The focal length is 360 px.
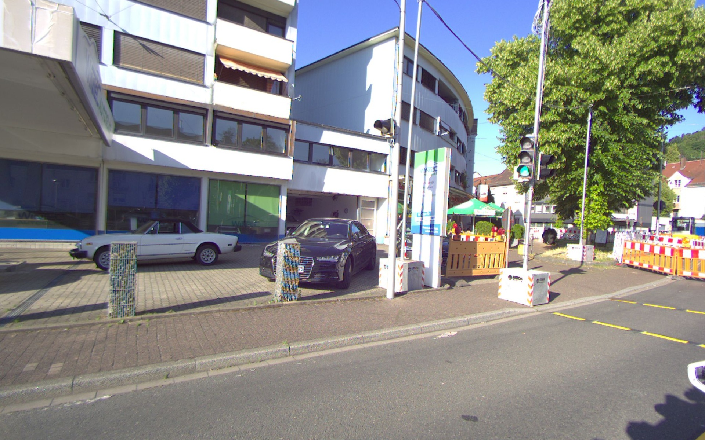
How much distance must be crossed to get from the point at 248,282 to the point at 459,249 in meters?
5.37

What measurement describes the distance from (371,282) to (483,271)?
3711mm

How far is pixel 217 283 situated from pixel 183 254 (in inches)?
127

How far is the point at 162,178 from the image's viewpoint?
15.2m

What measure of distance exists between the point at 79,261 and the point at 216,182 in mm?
7141

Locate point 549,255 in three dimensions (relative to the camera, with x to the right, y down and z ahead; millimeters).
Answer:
(7981, 1313, 14887)

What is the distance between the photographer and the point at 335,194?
78.8 feet

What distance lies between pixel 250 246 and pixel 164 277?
7.38 m

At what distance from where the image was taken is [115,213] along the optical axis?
14483mm

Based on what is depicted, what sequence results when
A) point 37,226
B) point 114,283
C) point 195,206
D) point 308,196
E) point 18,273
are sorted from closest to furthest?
point 114,283
point 18,273
point 37,226
point 195,206
point 308,196

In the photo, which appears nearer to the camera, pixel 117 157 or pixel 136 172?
pixel 117 157

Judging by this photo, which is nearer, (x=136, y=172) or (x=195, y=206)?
(x=136, y=172)

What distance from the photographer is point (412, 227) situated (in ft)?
28.5

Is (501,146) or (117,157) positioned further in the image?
(501,146)

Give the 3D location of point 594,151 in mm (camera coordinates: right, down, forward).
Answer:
(9676, -2767, 14635)

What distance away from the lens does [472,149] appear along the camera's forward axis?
135ft

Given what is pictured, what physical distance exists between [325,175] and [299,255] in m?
12.4

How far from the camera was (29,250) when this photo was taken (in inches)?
448

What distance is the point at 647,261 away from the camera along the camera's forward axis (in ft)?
50.3

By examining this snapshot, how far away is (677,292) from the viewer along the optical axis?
29.4 ft

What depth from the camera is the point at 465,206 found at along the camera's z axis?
21.2 metres

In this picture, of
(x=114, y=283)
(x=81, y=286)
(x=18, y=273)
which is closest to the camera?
(x=114, y=283)

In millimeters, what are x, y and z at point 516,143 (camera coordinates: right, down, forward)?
(3265, -1537, 7316)
